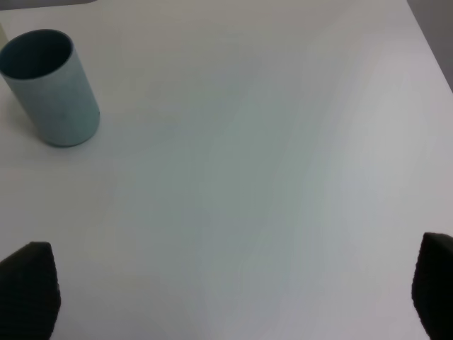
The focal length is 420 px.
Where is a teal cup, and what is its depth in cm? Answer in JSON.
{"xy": [41, 69], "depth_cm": 42.7}
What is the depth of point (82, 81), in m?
0.406
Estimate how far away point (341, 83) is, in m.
0.481
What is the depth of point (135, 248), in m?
0.370
